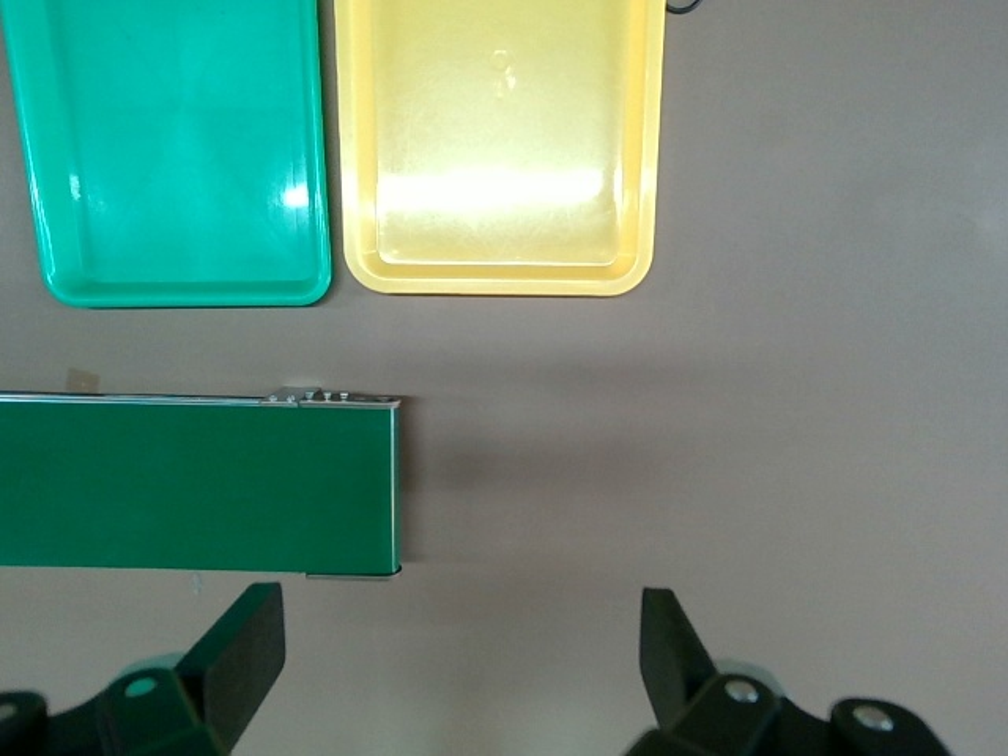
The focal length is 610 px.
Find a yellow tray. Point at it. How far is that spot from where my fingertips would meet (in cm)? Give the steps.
Where the fingertips would meet: pixel (467, 602), depth ≈ 16.4 cm
Yellow tray: pixel (498, 122), depth ≈ 52.6 cm
Ahead = object depth - fingertip depth = 52.6 - 16.4 = 36.2 cm
Right of the fingertips ≈ 0.3 cm
Down from the fingertips ≈ -28.4 cm
Straight-line distance = √(ahead² + right² + down²) = √(36.2² + 0.3² + (-28.4)²) = 46.0 cm
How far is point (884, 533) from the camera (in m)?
0.60
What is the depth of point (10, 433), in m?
0.51
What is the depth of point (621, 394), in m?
0.57
